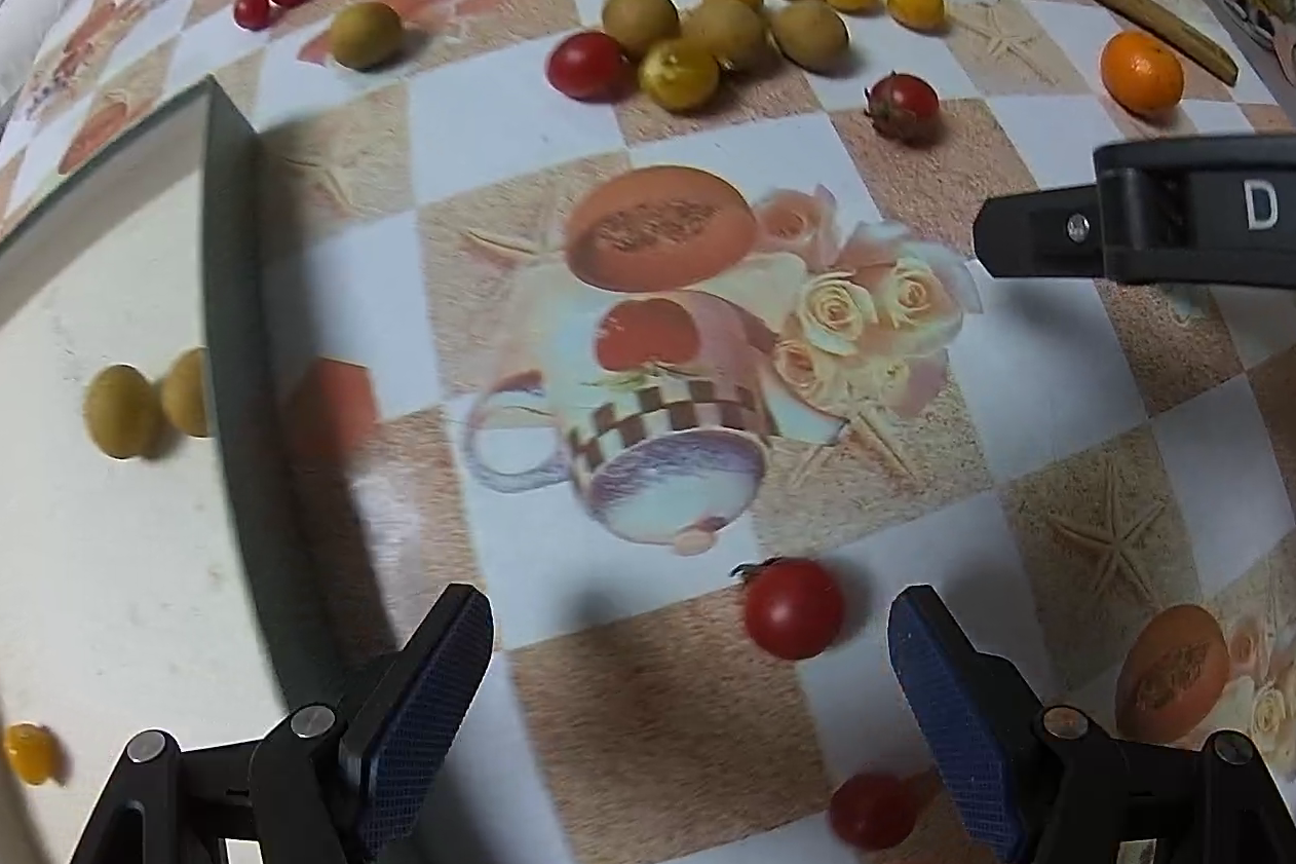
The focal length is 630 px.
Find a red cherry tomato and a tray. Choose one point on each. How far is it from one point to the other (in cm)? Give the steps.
Red cherry tomato: at (792, 607), depth ≈ 12.7 cm
Tray: at (232, 258), depth ≈ 14.3 cm
Offset in the image plane ≈ 17.5 cm
Depth offset = 14.3 - 12.7 = 1.6 cm
Straight-line distance = √(offset in the image plane² + depth offset²) = √(17.5² + 1.6²) = 17.6 cm
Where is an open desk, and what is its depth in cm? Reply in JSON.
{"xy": [1043, 433], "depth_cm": 15.7}
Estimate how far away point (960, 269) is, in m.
0.169
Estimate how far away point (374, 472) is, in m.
0.148
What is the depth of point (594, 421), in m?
0.153
